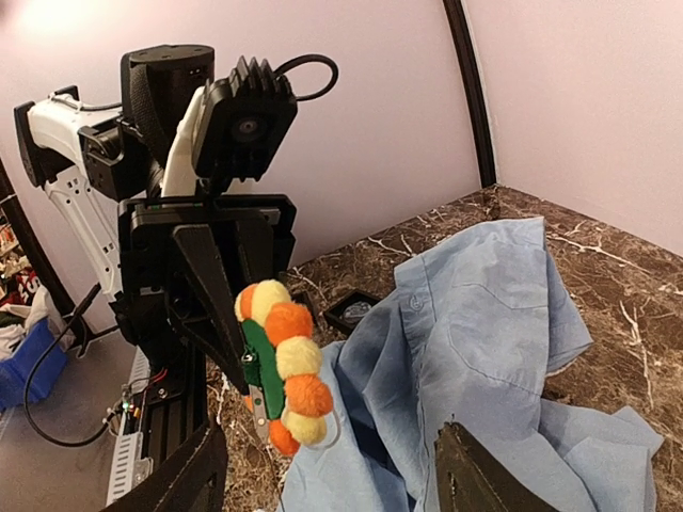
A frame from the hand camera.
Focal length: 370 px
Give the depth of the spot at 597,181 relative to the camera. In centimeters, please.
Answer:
52.2 centimeters
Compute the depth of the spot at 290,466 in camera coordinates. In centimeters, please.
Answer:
32.1 centimeters
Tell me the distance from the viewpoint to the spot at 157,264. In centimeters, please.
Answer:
17.3 centimeters
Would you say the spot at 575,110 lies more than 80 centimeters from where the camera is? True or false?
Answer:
False
